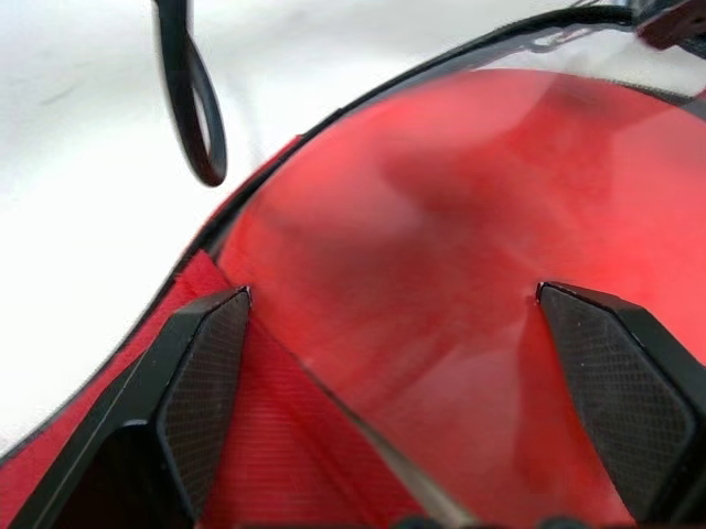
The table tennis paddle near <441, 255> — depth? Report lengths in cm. Approximately 10.8 centimetres.
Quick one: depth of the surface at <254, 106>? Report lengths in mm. Approximately 165 millimetres.
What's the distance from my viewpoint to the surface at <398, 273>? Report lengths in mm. Approximately 106 millimetres.
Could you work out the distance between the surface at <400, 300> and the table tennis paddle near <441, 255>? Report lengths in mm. Approximately 16 millimetres.
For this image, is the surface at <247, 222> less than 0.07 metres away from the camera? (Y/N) N.
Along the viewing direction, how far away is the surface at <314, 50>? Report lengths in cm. Approximately 18.6 centimetres.
